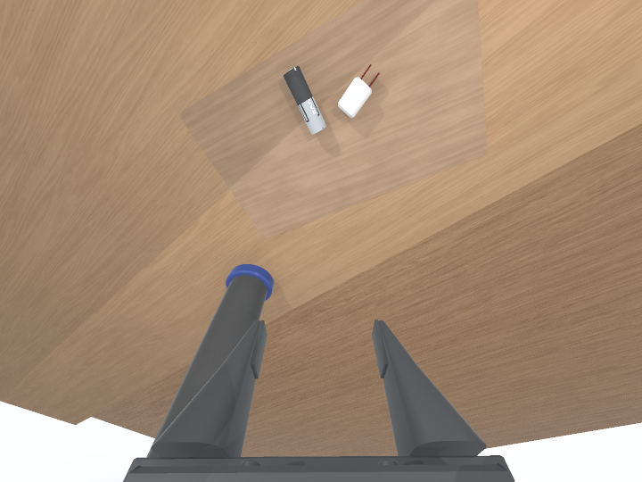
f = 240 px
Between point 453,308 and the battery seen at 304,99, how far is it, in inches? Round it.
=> 70 inches
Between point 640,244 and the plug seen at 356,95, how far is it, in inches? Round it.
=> 80 inches
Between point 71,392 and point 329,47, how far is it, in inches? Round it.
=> 48 inches
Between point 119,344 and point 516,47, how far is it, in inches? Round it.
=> 37 inches
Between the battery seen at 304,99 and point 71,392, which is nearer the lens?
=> the battery seen at 304,99
